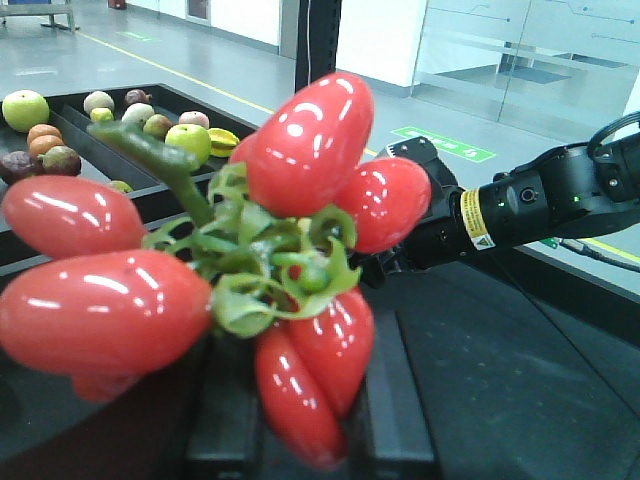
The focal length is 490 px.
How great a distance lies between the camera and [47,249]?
11.3 centimetres

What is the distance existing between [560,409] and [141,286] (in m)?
0.679

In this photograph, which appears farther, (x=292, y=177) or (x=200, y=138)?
(x=200, y=138)

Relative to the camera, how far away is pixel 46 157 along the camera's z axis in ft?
3.382

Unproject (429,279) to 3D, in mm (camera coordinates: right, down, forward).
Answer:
(211, 109, 856)

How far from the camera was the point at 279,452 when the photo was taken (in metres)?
0.532

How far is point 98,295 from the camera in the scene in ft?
0.260

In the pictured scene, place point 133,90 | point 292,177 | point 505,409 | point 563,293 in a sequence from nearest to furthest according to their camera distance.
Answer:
1. point 292,177
2. point 505,409
3. point 563,293
4. point 133,90

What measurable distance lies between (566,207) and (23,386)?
61.5 centimetres

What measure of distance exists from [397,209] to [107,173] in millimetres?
1091

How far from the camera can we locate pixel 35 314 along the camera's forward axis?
0.258 feet

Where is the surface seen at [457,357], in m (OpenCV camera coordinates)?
(0.209, 0.197, 0.690)

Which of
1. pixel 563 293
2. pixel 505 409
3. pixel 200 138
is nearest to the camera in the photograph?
pixel 505 409

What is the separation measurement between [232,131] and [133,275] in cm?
130.7

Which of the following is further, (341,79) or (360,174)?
(360,174)

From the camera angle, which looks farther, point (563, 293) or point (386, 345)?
point (563, 293)

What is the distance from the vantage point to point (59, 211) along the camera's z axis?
11.0 centimetres

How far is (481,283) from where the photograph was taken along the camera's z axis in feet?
2.813

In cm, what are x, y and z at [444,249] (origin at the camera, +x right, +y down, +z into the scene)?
(12.3, 2.9, 44.5)

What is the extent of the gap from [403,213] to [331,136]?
6.5 cm

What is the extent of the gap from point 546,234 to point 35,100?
1.269 meters

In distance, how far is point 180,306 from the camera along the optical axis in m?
0.083

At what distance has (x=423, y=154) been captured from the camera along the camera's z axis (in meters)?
0.440
